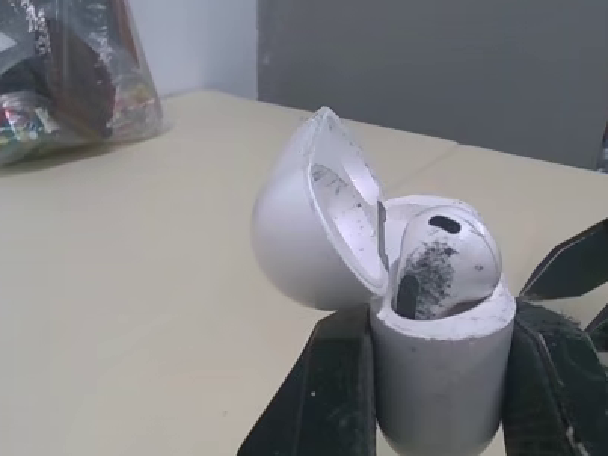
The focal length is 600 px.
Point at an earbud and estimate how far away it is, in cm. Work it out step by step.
Position in the image: (450, 263)
Edge pixels: (448, 207), (448, 314)
Size in the image = 314 - 207 = 107 px
Actual size ≈ 1.5 cm
Depth = focal length * actual size / size in the image = 600 * 1.5 / 107 = 8.4 cm
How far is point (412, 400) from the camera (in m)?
0.080
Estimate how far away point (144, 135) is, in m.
0.580
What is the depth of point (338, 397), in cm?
6.8
